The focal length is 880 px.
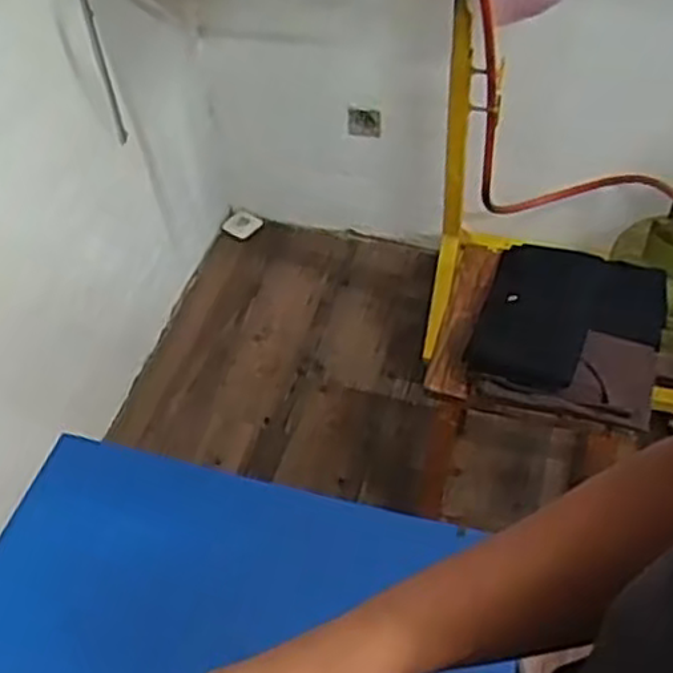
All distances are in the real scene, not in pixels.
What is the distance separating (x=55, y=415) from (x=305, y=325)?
2.165 feet

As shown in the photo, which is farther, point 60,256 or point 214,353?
point 214,353

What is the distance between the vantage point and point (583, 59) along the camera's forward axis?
1575 millimetres

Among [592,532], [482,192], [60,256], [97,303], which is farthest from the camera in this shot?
[482,192]

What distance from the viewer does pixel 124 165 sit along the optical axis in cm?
168.3

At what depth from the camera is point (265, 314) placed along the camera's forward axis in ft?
6.660

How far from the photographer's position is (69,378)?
157.2cm

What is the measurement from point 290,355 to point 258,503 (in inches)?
44.02

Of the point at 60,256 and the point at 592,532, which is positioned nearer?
the point at 592,532

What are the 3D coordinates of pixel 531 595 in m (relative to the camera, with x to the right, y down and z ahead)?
(0.101, 0.133, 0.468)

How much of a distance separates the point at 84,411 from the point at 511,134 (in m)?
0.977

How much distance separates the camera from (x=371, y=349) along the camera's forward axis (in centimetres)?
197.7

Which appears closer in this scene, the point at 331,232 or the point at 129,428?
the point at 129,428

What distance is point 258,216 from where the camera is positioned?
2.185m

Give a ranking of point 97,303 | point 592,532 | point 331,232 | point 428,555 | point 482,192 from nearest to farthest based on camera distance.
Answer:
point 592,532 → point 428,555 → point 97,303 → point 482,192 → point 331,232

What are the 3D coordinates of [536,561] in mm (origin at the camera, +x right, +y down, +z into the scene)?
(103, 116, 467)

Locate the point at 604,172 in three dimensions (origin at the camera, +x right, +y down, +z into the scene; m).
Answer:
(0.561, -0.345, 1.844)

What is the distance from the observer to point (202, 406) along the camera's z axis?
186.0cm

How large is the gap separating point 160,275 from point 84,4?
0.608 meters

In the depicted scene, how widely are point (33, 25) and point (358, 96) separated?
74.9 cm

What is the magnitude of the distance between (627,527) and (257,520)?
0.435 m

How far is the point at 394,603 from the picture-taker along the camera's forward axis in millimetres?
463

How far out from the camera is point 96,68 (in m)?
1.543
